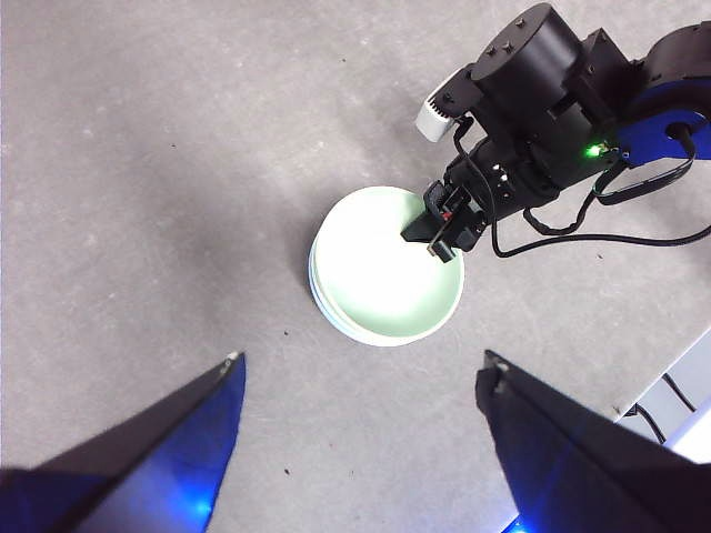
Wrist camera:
Would you mind estimating how wide the stacked bowls is?
4 in.

